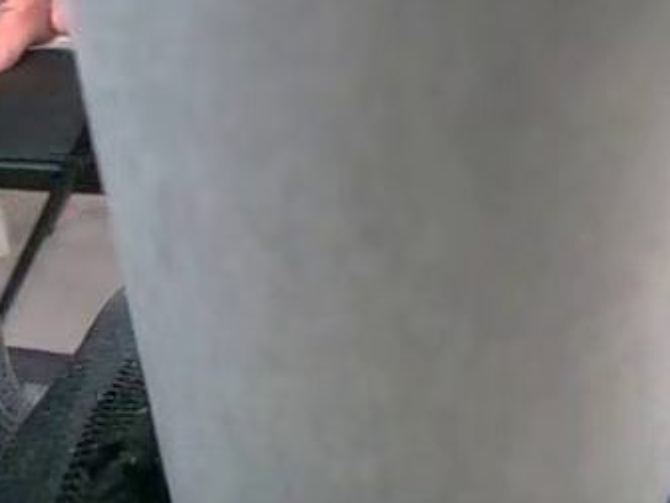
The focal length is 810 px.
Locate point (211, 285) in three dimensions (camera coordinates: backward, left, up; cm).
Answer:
(-5.1, 0.8, -0.2)

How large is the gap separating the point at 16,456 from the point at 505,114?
0.048m

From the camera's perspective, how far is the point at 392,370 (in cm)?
5.1

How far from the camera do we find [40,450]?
0.208 feet

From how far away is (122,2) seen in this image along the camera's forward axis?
0.139 ft

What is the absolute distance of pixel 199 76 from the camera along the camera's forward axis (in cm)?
4.2

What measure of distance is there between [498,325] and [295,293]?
1.2 cm

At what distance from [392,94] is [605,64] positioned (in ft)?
0.036

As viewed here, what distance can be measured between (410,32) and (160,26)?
1.4 centimetres

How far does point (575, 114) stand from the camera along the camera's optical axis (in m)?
0.041

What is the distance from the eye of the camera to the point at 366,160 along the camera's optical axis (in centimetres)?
4.3

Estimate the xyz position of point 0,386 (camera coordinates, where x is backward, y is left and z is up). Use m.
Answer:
(-0.160, 0.068, -0.027)

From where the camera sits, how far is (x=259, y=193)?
0.045m

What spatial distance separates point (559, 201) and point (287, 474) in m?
0.026

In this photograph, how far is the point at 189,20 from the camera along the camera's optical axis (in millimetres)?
41

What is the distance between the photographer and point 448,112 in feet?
0.135

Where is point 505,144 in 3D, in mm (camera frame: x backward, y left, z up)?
(-42, -9, 6)

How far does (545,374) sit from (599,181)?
14mm
